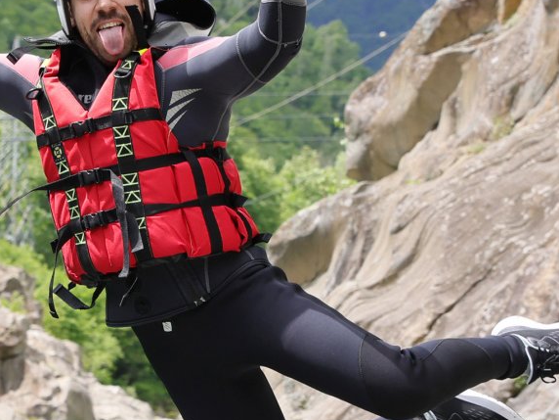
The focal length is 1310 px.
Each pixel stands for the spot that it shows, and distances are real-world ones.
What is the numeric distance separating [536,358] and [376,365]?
0.92 meters

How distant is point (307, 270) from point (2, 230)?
2105 inches

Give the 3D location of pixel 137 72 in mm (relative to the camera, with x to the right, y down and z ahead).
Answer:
(-491, -474, 4502)

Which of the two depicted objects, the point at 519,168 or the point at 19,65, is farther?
the point at 519,168

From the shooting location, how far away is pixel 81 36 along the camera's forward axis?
4.74 m

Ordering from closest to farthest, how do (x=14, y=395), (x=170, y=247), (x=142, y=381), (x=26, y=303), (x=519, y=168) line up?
1. (x=170, y=247)
2. (x=519, y=168)
3. (x=14, y=395)
4. (x=26, y=303)
5. (x=142, y=381)

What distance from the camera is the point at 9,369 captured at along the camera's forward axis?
32.1m

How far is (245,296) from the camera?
4.51 meters

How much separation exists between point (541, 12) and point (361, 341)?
10.1 m

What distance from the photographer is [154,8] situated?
15.6 feet

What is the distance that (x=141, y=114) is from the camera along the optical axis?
4.46 meters

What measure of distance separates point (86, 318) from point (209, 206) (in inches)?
1874

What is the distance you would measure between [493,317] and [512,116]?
4.45 m

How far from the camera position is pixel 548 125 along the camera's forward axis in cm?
1158

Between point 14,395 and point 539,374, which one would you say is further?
point 14,395

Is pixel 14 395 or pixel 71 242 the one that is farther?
pixel 14 395

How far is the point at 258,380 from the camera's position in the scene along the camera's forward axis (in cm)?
474

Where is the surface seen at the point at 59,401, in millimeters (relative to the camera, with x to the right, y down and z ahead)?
(-5364, 4690, 31613)

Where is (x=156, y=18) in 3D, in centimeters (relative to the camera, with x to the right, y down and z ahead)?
(-45, -71, 481)

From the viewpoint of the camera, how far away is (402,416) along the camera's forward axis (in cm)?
444

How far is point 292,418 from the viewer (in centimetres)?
1011

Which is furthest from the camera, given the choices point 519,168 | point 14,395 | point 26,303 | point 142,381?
point 142,381

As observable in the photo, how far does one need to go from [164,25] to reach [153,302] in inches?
39.9
